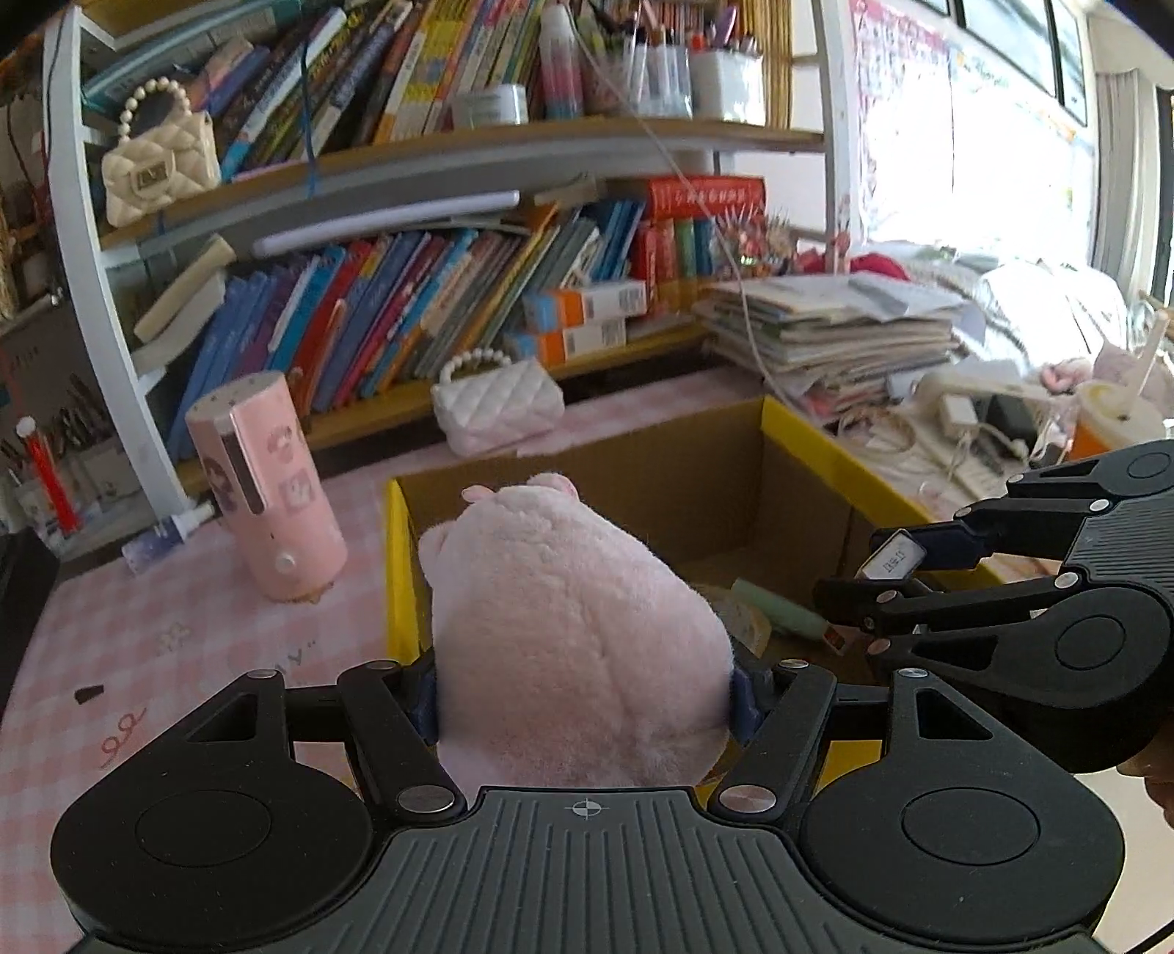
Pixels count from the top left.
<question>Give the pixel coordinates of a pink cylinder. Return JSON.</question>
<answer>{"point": [265, 500]}</answer>
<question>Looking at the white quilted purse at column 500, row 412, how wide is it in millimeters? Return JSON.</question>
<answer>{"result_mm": 126}</answer>
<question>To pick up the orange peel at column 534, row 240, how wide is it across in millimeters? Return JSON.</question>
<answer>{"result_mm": null}</answer>
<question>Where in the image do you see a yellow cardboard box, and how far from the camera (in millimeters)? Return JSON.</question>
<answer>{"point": [830, 448], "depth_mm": 281}</answer>
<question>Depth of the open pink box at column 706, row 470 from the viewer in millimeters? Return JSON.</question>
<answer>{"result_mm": null}</answer>
